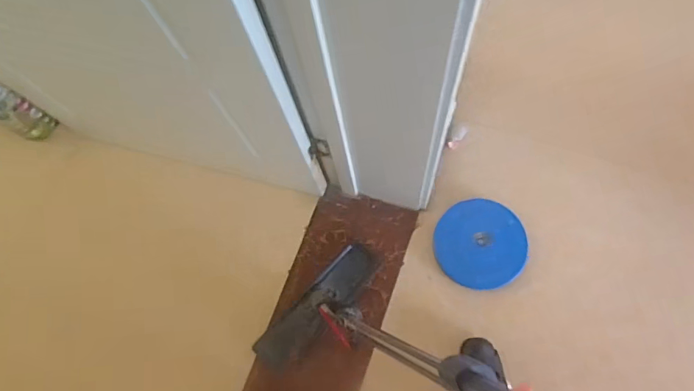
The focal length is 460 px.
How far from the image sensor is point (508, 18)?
1.779m

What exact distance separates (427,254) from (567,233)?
0.385 meters

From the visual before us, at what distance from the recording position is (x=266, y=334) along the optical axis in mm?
1303

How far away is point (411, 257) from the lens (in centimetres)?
133.0

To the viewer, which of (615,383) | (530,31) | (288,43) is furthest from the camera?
(530,31)

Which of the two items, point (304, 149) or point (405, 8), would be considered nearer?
point (304, 149)

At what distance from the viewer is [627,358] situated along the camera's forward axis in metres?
1.216

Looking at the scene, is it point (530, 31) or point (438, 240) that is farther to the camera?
point (530, 31)

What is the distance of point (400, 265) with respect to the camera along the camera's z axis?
4.376 feet

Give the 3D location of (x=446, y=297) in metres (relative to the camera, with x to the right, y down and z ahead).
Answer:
(0.276, 0.284, 1.285)

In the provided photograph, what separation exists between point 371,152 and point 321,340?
0.558 meters

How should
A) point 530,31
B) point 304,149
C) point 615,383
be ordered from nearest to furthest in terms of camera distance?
point 304,149
point 615,383
point 530,31

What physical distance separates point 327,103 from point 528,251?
0.793 metres

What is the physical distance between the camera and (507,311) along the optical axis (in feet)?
4.205

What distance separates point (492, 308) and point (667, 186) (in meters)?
0.618

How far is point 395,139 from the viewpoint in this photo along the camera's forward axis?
134.0 cm

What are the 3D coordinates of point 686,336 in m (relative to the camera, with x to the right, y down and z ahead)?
(0.920, 0.381, 1.256)

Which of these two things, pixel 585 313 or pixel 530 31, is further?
pixel 530 31

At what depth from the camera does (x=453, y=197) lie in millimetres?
1373

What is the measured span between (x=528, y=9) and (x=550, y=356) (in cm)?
126.6

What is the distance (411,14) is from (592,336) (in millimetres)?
970

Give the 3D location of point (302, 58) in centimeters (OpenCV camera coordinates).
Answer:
(-7.1, -21.9, 74.1)

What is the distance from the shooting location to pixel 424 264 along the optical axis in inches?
52.00
